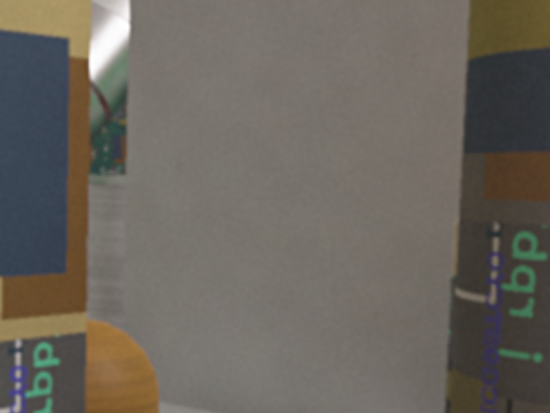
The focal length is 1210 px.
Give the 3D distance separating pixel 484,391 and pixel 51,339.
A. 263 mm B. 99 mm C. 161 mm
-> B. 99 mm
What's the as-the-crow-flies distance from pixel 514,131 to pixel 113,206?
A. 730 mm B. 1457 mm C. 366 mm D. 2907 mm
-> C. 366 mm
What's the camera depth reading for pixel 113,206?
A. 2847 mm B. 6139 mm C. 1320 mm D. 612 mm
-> D. 612 mm
